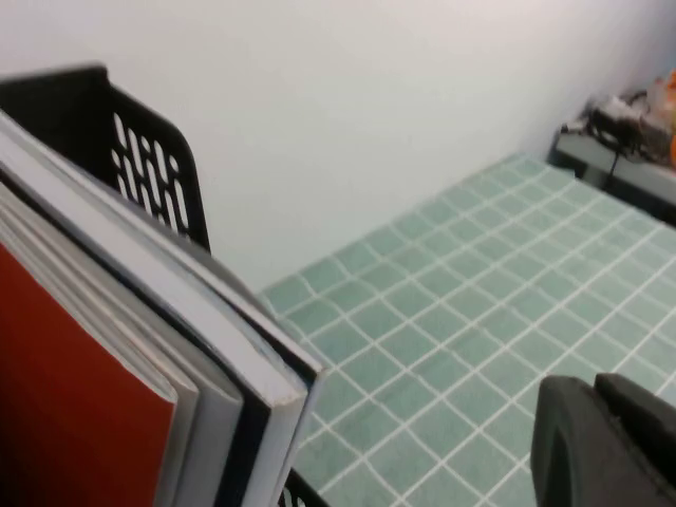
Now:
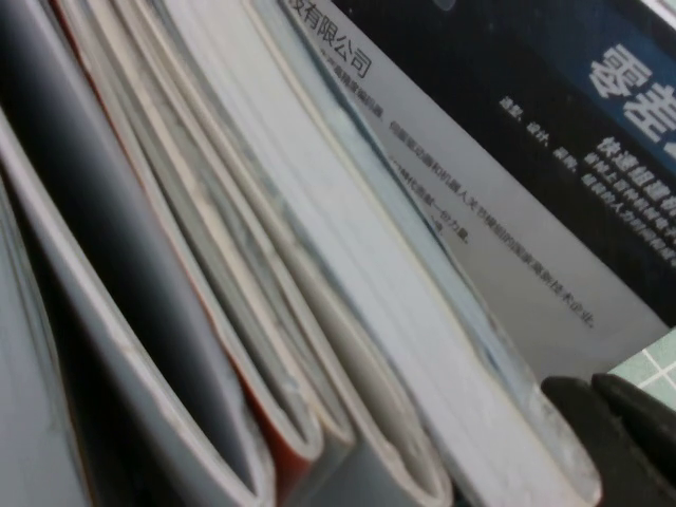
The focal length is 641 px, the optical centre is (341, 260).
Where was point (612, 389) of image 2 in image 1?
on the gripper
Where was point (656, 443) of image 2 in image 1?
on the gripper
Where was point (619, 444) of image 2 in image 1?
on the gripper
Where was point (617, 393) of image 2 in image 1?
on the gripper
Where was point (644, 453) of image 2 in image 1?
on the gripper
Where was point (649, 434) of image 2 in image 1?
on the gripper
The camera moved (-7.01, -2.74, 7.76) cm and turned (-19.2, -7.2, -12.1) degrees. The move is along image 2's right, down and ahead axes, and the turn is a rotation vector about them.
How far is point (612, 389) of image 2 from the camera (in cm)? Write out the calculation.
Match in image 1: it moves with the camera, so can't triangulate
Depth by eye ~ 10.6 cm
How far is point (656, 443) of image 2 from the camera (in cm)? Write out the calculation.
Match in image 1: it moves with the camera, so can't triangulate
Depth by eye ~ 9.1 cm
